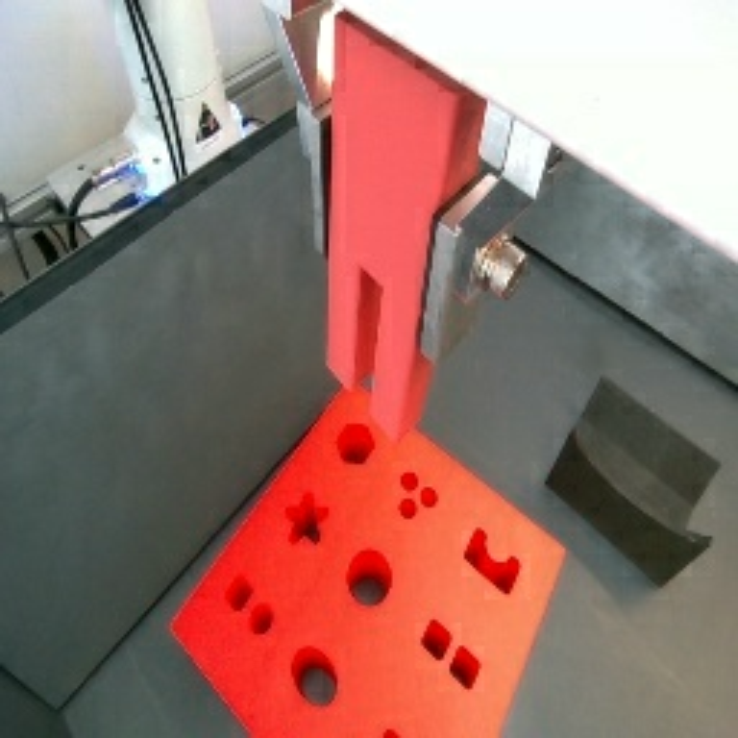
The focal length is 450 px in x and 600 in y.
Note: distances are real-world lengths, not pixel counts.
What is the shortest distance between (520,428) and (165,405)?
14.23 inches

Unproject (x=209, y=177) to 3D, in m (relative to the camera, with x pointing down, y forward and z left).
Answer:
(-0.140, 0.431, 0.145)

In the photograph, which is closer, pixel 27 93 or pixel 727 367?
pixel 727 367

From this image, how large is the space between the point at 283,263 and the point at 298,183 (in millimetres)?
68

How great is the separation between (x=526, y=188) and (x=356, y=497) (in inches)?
12.82

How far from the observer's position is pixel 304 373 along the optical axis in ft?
1.57

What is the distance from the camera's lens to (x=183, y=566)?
413 millimetres

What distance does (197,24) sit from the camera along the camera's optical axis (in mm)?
505

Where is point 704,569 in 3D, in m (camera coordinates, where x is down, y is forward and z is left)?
(0.138, 0.417, -0.321)

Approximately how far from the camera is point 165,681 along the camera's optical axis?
375mm

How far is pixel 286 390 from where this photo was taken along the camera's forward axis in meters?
0.47

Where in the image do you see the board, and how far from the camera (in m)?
(436, 566), 0.369 m

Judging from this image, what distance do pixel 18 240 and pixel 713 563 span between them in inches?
35.76

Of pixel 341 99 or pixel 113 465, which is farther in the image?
pixel 113 465

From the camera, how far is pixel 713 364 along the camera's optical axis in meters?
0.52

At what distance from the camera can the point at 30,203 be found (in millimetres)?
713

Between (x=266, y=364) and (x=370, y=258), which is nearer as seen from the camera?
(x=370, y=258)

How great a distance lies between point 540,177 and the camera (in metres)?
0.09
